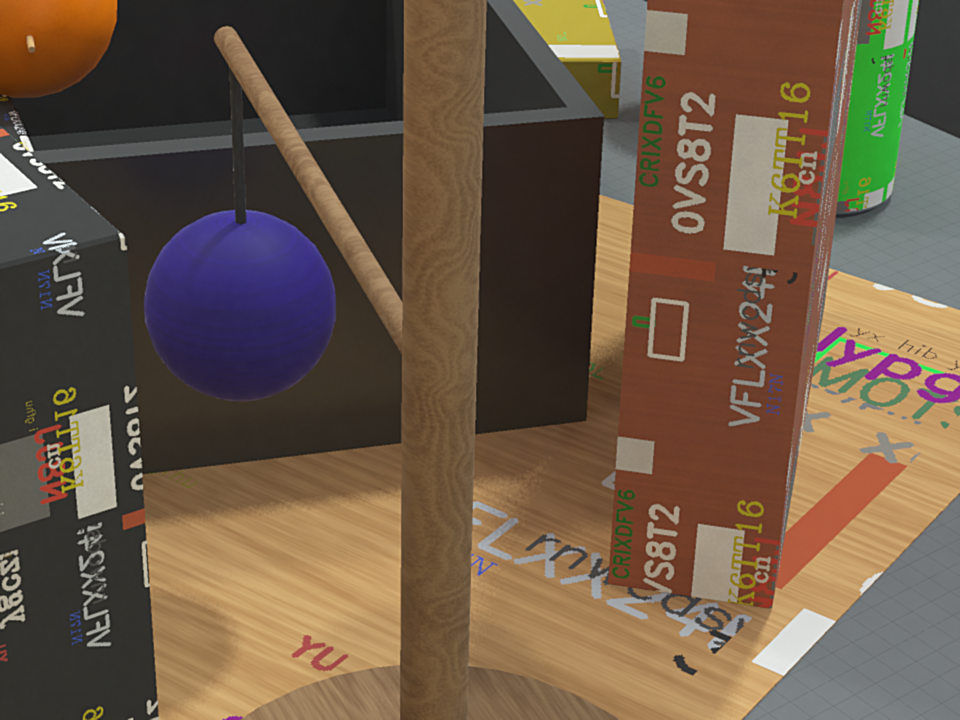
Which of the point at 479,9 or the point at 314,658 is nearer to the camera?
the point at 479,9

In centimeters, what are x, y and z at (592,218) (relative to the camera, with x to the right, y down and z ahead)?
(3.9, -4.9, 71.1)

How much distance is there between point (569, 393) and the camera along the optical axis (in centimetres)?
74.5

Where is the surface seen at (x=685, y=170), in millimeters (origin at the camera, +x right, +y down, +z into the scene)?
(59, -54, 589)

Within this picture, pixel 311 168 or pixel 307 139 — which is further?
pixel 307 139

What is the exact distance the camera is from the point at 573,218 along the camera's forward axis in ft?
2.327

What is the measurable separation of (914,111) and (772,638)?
5.245 ft

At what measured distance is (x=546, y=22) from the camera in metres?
1.020

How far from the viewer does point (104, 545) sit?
17.36 inches

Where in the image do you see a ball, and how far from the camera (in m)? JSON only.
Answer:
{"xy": [240, 306], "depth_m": 0.587}

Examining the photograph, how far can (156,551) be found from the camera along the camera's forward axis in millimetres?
676

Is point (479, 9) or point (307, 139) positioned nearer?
point (479, 9)

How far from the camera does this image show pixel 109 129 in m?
0.960

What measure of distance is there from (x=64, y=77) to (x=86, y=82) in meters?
0.155

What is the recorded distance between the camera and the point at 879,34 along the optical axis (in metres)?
0.862

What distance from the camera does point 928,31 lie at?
2120mm

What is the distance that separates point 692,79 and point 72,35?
300mm

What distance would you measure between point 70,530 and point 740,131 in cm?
23.7
